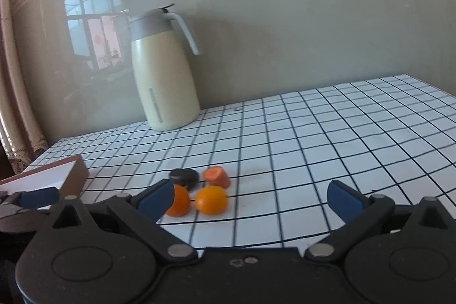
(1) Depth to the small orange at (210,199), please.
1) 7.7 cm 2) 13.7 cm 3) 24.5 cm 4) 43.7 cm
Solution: 3) 24.5 cm
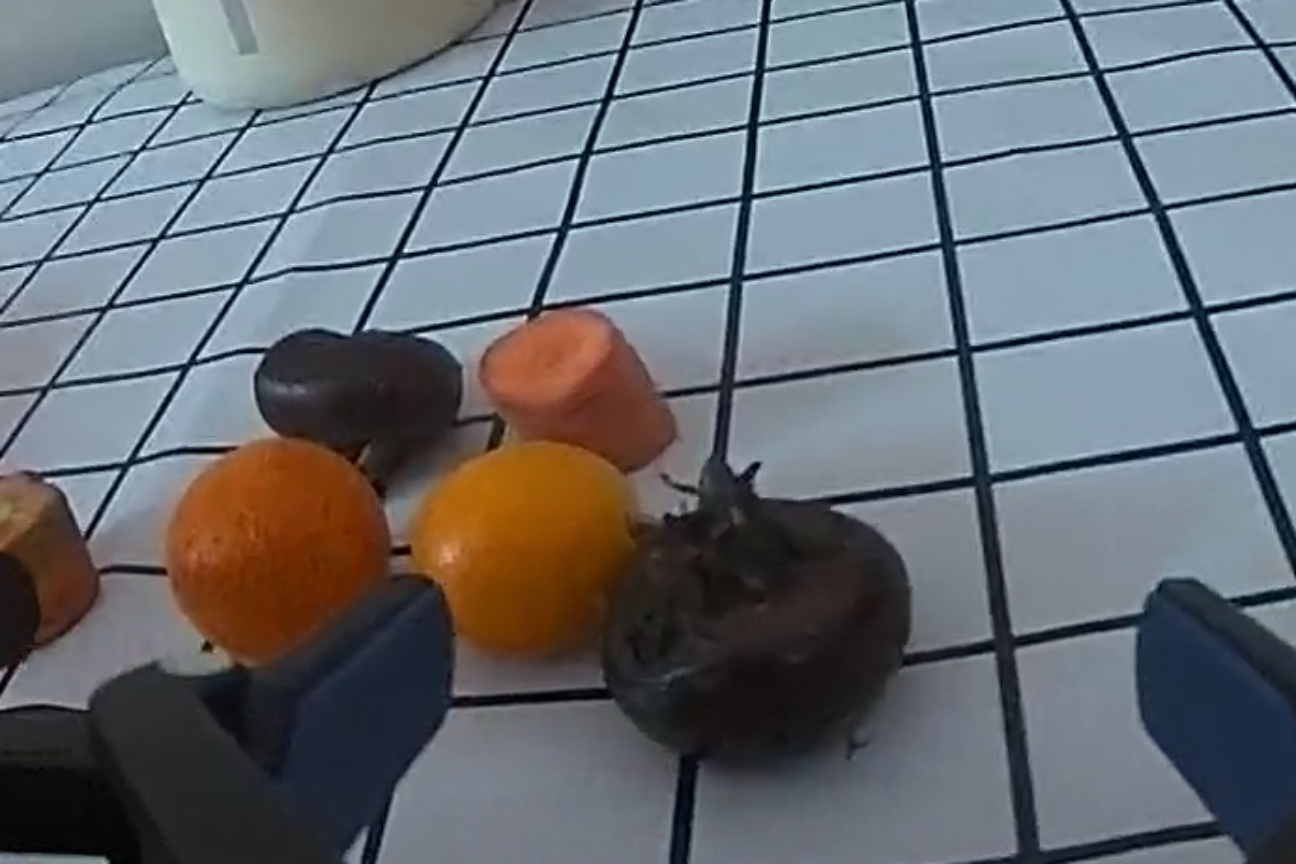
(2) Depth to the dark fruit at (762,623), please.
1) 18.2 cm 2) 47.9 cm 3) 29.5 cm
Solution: 1) 18.2 cm
